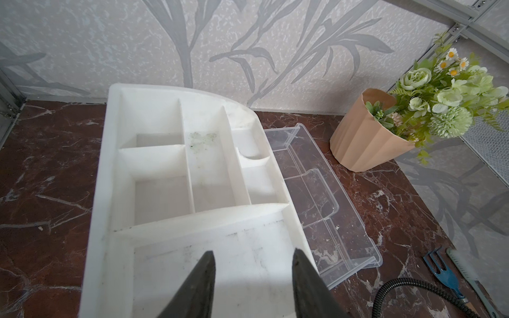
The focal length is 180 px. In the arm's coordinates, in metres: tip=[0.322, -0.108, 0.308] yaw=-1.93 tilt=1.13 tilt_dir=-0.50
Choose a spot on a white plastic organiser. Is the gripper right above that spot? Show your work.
White plastic organiser: at (232, 211)
Where the gripper would land: (224, 277)
Offset right in the image ≈ -0.004 m
Offset up in the image ≈ 0.044 m
Image right, in the arm's axes = (cos(yaw), sin(yaw)) = (cos(-1.93), sin(-1.93)) = (-0.352, -0.936)
Image up, in the arm's axes = (-sin(yaw), cos(yaw)) = (0.936, -0.352)
Move = offset right × image right + offset up × image up = -0.004 × (-0.352, -0.936) + 0.044 × (0.936, -0.352) = (0.043, -0.012) m
Target = tip + move = (0.322, -0.108) + (0.043, -0.012) = (0.365, -0.120) m
Length of the move = √(0.043² + (-0.012)²) = 0.045 m
Lined up (within 0.02 m)? 0.045 ≥ 0.02, so no
